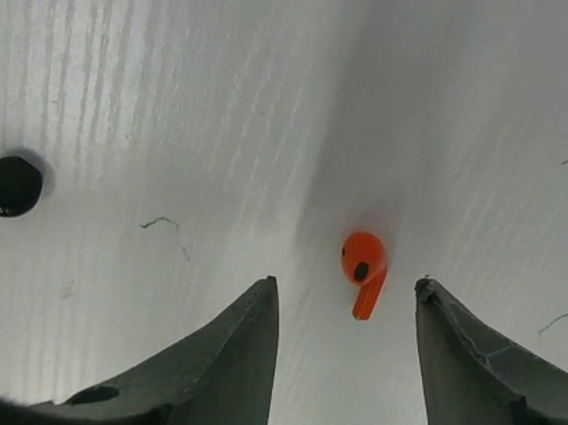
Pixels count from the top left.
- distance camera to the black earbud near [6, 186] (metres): 0.147
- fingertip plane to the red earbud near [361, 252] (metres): 0.015
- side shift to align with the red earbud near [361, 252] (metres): 0.004 to the right
